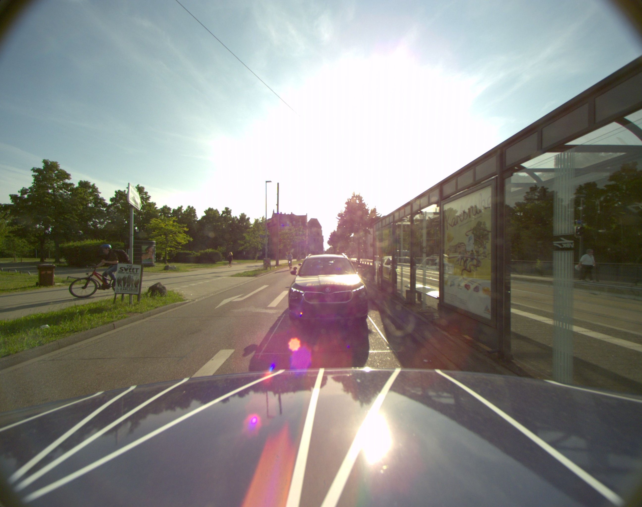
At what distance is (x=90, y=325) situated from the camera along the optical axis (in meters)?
5.12

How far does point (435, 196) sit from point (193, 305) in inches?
316

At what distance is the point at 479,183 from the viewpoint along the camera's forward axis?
9.61 ft

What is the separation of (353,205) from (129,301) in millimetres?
13553

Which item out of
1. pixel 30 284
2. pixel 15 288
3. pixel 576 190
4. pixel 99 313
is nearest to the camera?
pixel 576 190

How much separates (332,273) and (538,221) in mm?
47107

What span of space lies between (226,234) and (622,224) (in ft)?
202

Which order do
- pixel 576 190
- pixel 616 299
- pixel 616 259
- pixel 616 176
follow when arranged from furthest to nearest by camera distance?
pixel 616 259
pixel 616 299
pixel 616 176
pixel 576 190

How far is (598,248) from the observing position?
21.1 meters

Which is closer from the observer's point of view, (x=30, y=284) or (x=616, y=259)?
(x=30, y=284)

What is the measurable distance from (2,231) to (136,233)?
23619 mm

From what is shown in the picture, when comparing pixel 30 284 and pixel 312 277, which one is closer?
pixel 312 277

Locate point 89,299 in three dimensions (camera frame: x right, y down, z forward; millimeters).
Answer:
(-7721, 1438, 7483)

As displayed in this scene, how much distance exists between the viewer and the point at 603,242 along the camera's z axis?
23.5 m

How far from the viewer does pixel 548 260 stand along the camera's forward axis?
72.9ft

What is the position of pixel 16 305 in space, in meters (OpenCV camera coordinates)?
(-9.15, 1.47, 6.75)

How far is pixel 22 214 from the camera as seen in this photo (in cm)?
2879

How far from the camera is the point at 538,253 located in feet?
73.6

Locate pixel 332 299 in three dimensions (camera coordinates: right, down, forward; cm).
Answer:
(19, 82, 423)

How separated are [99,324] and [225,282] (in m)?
7.95

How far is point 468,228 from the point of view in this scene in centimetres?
324

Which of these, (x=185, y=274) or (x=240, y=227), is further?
(x=240, y=227)

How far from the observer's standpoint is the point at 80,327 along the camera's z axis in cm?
497
